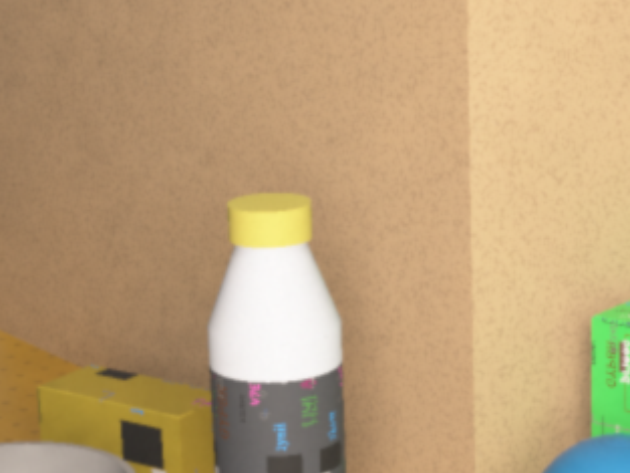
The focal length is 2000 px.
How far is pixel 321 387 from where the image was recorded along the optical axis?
709mm

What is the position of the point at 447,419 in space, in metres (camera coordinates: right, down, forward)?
(0.051, 0.071, 0.772)

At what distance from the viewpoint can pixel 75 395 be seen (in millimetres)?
856

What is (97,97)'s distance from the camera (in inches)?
37.31

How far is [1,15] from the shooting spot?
1.012 meters

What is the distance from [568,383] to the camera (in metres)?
0.786

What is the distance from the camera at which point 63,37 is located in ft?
3.163

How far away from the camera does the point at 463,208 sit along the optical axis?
0.742m

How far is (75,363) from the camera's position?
101.4 centimetres

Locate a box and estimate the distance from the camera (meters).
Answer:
(135, 425), 0.838 meters
